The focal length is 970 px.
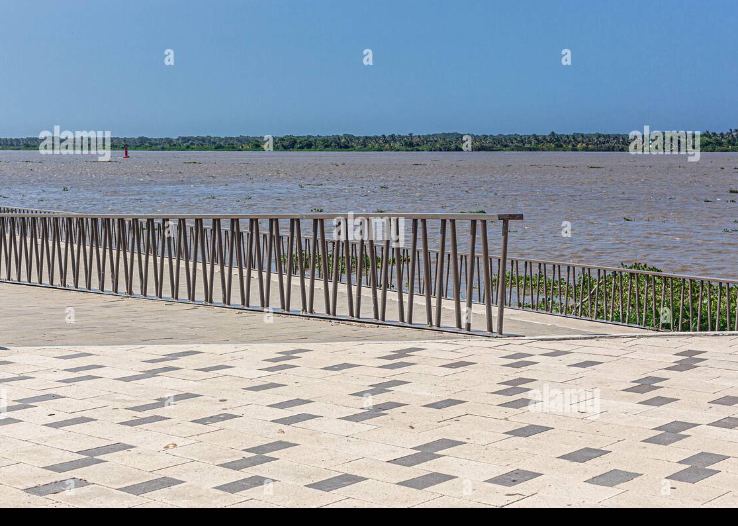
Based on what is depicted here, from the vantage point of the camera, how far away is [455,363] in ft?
25.0

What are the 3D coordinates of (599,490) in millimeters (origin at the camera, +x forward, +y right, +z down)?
(4518, 1073, 1057)

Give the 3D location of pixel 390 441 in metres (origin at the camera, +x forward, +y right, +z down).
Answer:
(5.38, 0.12, 0.99)

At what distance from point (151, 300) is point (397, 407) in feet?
20.7

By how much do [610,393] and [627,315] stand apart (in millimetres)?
7911

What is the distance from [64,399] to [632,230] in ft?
135

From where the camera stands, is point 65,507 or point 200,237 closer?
point 65,507

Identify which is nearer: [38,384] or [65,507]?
[65,507]

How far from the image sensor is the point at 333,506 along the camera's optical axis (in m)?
4.31

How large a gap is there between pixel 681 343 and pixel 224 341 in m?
3.98

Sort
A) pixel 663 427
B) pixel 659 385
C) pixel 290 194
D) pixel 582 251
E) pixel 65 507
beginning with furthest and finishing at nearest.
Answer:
pixel 290 194
pixel 582 251
pixel 659 385
pixel 663 427
pixel 65 507

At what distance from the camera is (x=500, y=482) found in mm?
4639

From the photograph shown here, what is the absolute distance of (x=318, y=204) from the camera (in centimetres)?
6505

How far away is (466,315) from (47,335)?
396 cm

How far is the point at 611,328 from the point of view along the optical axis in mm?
12636

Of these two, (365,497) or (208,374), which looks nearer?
(365,497)

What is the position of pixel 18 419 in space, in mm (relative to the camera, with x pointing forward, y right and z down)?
(5888, -2124, 946)

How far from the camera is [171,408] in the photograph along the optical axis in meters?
6.15

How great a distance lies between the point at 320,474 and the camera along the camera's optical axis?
15.7 ft

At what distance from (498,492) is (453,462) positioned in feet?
1.68

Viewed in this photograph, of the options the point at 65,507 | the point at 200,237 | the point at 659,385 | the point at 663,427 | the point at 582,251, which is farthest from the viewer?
the point at 582,251

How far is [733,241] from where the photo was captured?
3966cm

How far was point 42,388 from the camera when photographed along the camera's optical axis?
6731 mm
